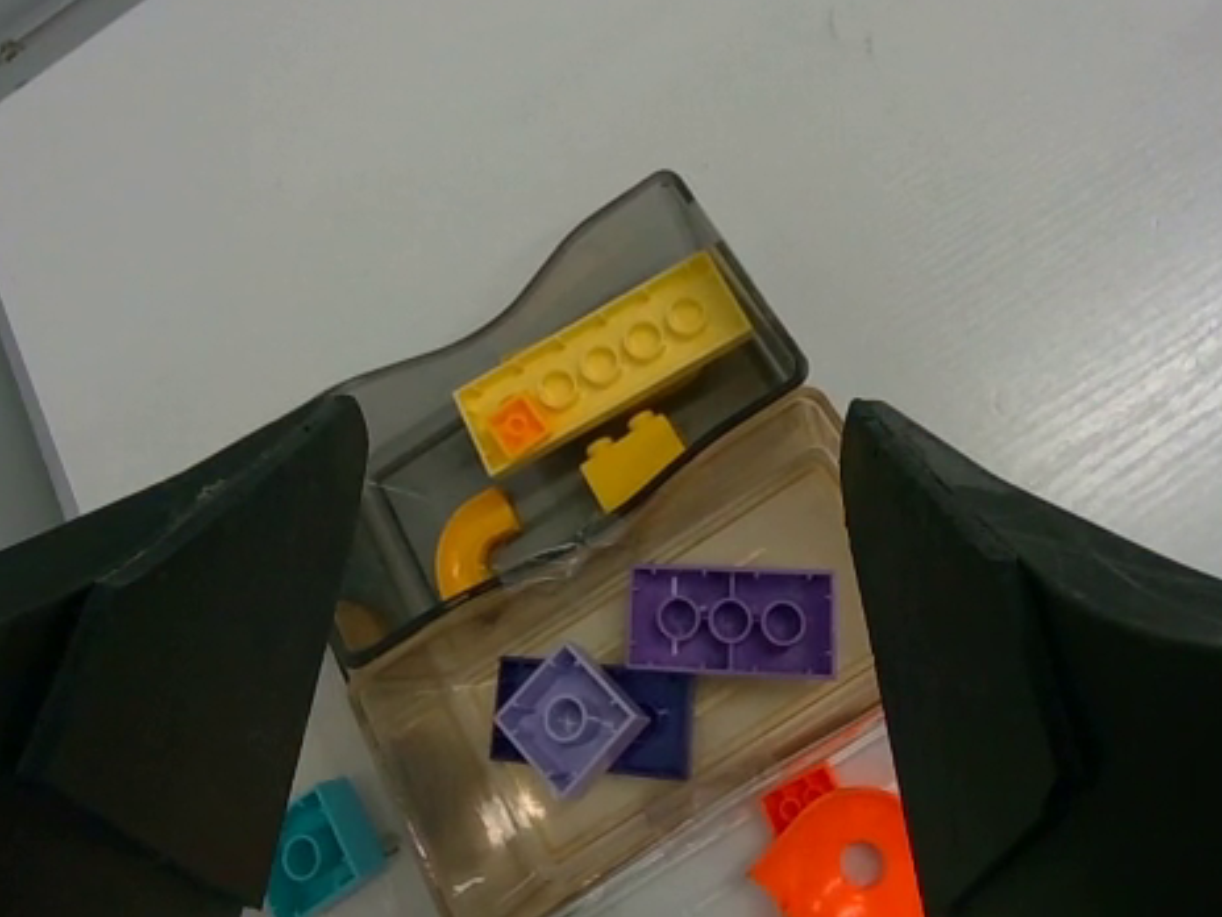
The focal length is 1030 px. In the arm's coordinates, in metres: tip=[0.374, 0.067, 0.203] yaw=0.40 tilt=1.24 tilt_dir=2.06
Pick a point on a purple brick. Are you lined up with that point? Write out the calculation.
Purple brick: at (743, 623)
Spot straight below the gripper: (761, 557)
Error right in the picture ≈ -0.007 m
Error up in the picture ≈ -0.019 m
Picture right, in the arm's axes = (cos(yaw), sin(yaw)) = (cos(0.40), sin(0.40)) = (0.921, 0.389)
Picture up, in the arm's axes = (-sin(yaw), cos(yaw)) = (-0.389, 0.921)
Move = error right × picture right + error up × picture up = -0.007 × (0.921, 0.389) + (-0.019) × (-0.389, 0.921) = (0.001, -0.020) m
Goal = tip + move = (0.374, 0.067) + (0.001, -0.020) = (0.375, 0.047) m
Length of the move = √(0.001² + (-0.020)²) = 0.02002 m
Lined up (within 0.02 m)? 0.02002 ≥ 0.02, so no
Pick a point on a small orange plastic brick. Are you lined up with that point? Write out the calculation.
Small orange plastic brick: at (815, 783)
Spot straight below the gripper: (761, 557)
Error right in the picture ≈ 0.011 m
Error up in the picture ≈ -0.064 m
Picture right, in the arm's axes = (cos(yaw), sin(yaw)) = (cos(0.40), sin(0.40)) = (0.921, 0.389)
Picture up, in the arm's axes = (-sin(yaw), cos(yaw)) = (-0.389, 0.921)
Move = error right × picture right + error up × picture up = 0.011 × (0.921, 0.389) + (-0.064) × (-0.389, 0.921) = (0.035, -0.055) m
Goal = tip + move = (0.374, 0.067) + (0.035, -0.055) = (0.409, 0.012) m
Length of the move = √(0.035² + (-0.055)²) = 0.065 m
Lined up (within 0.02 m)? 0.065 ≥ 0.02, so no
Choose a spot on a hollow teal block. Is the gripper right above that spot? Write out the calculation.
Hollow teal block: at (327, 841)
Spot straight below the gripper: (761, 557)
Error right in the picture ≈ -0.142 m
Error up in the picture ≈ -0.083 m
Picture right, in the arm's axes = (cos(yaw), sin(yaw)) = (cos(0.40), sin(0.40)) = (0.921, 0.389)
Picture up, in the arm's axes = (-sin(yaw), cos(yaw)) = (-0.389, 0.921)
Move = error right × picture right + error up × picture up = -0.142 × (0.921, 0.389) + (-0.083) × (-0.389, 0.921) = (-0.098, -0.132) m
Goal = tip + move = (0.374, 0.067) + (-0.098, -0.132) = (0.276, -0.065) m
Length of the move = √((-0.098)² + (-0.132)²) = 0.164 m
Lined up (within 0.02 m)? 0.164 ≥ 0.02, so no
